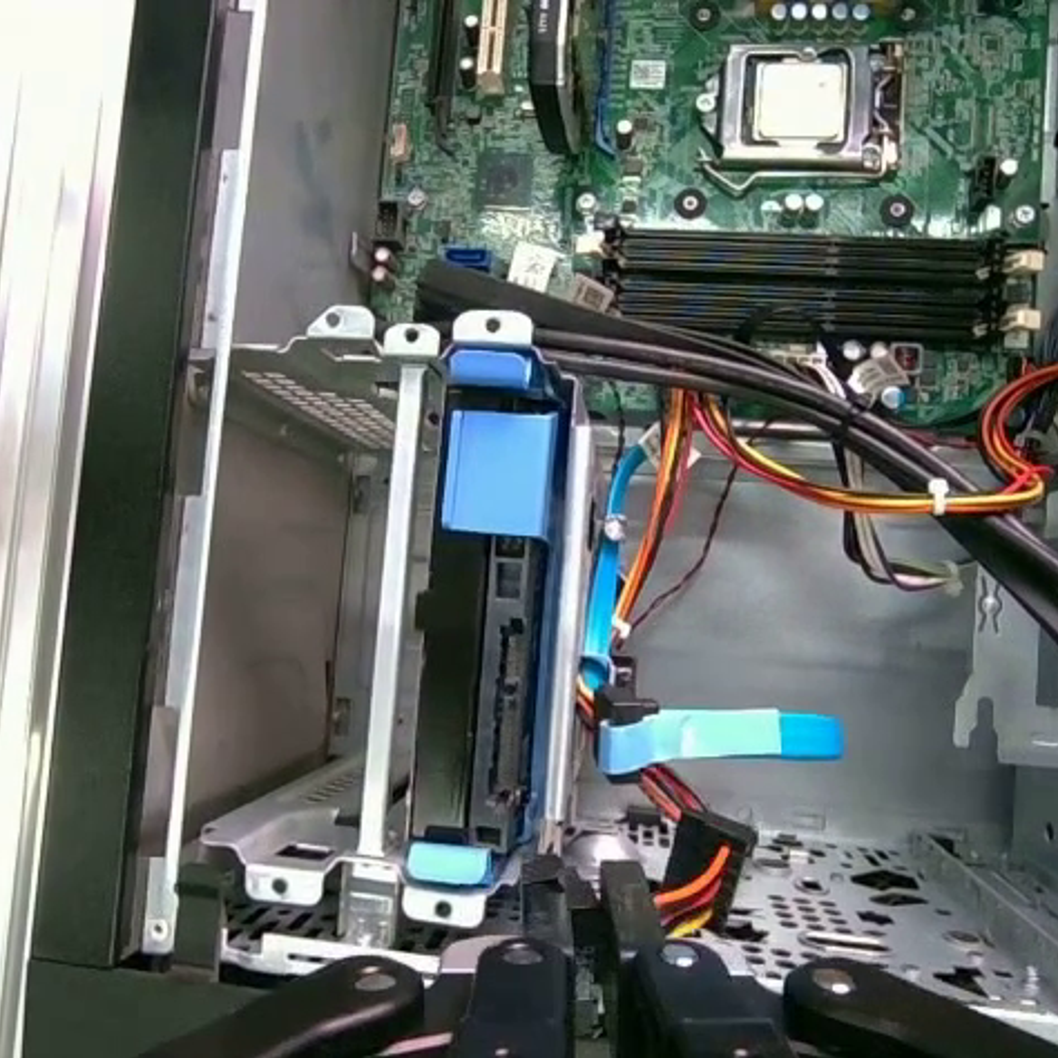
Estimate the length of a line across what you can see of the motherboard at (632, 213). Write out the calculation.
Actual size ≈ 24.6 cm
Edge pixels: (378, 213), (1043, 213)
Size in pixels = 1043 - 378 = 665 px
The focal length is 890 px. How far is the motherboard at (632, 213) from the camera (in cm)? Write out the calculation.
Distance = focal length × actual size / size in pixels = 890 × 24.6 / 665 = 32.9 cm
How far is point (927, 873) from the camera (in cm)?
28.7
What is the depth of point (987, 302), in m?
0.308
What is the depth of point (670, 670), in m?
0.337
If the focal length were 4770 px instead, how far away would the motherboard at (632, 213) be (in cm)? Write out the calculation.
Distance = focal length × actual size / size in pixels = 4770 × 24.6 / 665 = 176.5 cm
